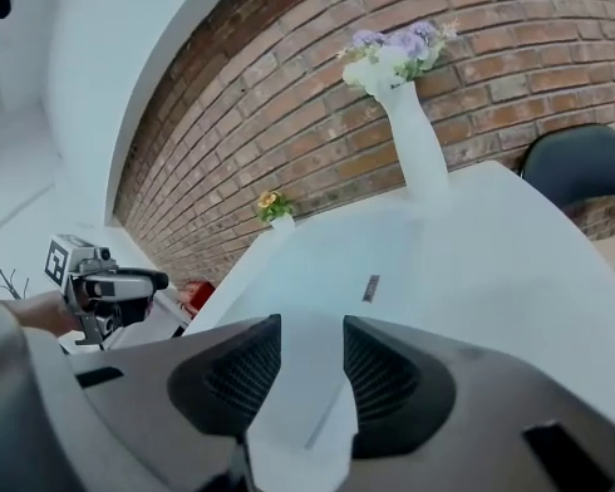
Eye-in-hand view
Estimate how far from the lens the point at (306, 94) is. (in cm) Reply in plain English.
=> From where the picture was taken, the point at (306, 94) is about 39.8 cm away.
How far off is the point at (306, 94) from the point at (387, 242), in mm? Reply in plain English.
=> As the crow flies, the point at (387, 242) to the point at (306, 94) is 412 mm.
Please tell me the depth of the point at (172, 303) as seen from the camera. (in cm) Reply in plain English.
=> In this image, the depth of the point at (172, 303) is roughly 147.4 cm.
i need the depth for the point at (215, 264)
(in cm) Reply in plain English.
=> In this image, the depth of the point at (215, 264) is roughly 112.9 cm.
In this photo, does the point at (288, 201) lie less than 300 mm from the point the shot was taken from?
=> no
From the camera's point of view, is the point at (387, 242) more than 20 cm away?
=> yes
